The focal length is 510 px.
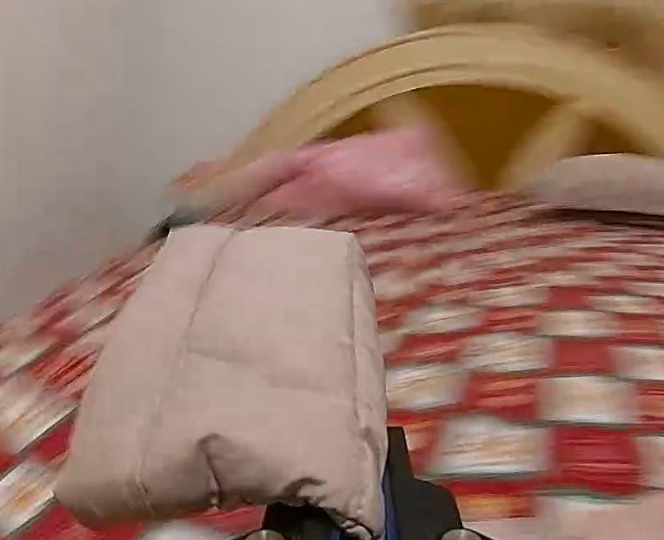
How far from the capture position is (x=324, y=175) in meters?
1.309

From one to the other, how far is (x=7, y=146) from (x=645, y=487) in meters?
1.876

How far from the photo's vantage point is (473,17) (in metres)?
1.527

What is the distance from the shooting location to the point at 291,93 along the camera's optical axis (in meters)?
1.792

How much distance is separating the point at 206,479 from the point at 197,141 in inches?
79.87

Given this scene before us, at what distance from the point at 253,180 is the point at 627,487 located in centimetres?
122.9

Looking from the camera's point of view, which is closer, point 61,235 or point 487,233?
point 487,233

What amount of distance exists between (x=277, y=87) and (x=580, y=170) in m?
1.115

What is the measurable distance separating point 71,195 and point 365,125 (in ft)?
3.746

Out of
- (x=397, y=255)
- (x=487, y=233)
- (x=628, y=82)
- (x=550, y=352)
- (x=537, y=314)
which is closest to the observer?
(x=550, y=352)

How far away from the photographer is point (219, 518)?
0.334m

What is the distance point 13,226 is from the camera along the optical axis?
1543 millimetres

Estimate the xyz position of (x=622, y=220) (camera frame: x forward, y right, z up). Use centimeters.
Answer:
(119.2, 76.5, 14.1)

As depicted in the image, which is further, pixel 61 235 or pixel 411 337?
pixel 61 235

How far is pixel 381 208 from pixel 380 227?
0.395 feet

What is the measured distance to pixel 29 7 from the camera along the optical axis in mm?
1392

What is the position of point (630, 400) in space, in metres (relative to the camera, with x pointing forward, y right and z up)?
(0.451, 0.308, -0.131)

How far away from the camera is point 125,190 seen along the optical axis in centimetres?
206.9

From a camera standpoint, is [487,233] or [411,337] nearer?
[411,337]

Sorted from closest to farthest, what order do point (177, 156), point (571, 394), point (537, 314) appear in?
point (571, 394) → point (537, 314) → point (177, 156)

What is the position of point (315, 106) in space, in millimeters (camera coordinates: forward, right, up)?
(1737, -61, 574)

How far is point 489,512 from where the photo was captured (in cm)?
33.0

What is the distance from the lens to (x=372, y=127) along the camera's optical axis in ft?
5.563
